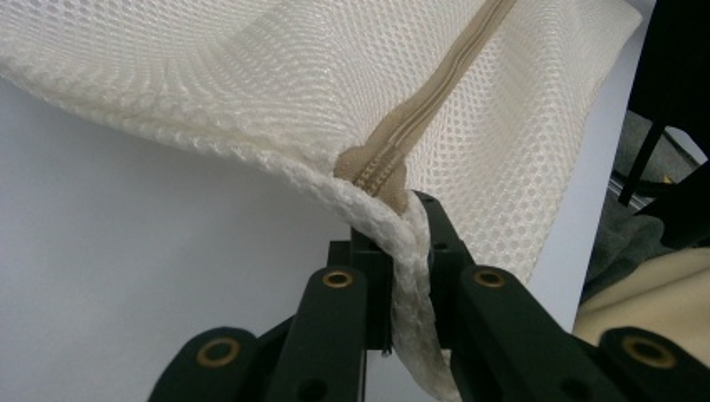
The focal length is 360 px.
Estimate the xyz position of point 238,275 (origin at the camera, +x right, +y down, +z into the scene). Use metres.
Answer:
(-0.037, 0.024, 0.116)

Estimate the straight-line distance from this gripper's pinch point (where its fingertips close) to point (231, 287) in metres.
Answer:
0.052

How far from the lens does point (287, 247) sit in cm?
12.6

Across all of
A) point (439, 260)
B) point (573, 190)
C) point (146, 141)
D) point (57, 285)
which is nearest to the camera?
point (439, 260)

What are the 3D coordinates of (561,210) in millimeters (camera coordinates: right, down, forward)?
(98, 4, 171)

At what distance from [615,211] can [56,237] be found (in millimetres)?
276

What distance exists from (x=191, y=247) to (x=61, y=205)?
0.040m

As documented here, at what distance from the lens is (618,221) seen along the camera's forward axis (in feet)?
0.726

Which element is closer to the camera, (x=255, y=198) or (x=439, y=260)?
(x=439, y=260)

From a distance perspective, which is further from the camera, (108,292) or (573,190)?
(573,190)

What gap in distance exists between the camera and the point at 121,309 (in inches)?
4.03

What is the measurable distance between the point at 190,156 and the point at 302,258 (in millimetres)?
55

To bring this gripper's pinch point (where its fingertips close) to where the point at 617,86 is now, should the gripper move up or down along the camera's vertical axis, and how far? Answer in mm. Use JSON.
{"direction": "up", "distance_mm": 84}

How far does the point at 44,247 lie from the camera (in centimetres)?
10.4

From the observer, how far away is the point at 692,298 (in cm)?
20.7

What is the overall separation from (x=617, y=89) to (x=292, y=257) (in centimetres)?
24.4

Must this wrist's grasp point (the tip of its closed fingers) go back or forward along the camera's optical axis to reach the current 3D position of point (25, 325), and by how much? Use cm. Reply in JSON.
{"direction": "back", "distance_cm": 1.9}

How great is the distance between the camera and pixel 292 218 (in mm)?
131

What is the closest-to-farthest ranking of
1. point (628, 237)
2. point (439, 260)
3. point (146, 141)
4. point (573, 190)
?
point (439, 260)
point (146, 141)
point (573, 190)
point (628, 237)

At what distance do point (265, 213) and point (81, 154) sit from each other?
6.3 centimetres

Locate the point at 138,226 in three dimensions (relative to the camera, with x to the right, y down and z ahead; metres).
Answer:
(-0.068, 0.008, 0.114)

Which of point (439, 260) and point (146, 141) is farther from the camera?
point (146, 141)

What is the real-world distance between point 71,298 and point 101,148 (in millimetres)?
51

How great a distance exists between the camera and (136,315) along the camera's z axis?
103 mm

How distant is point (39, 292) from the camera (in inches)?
3.89

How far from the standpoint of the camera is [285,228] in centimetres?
12.8

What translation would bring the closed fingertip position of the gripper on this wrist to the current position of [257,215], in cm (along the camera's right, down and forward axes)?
(-4.4, -0.3, 1.4)
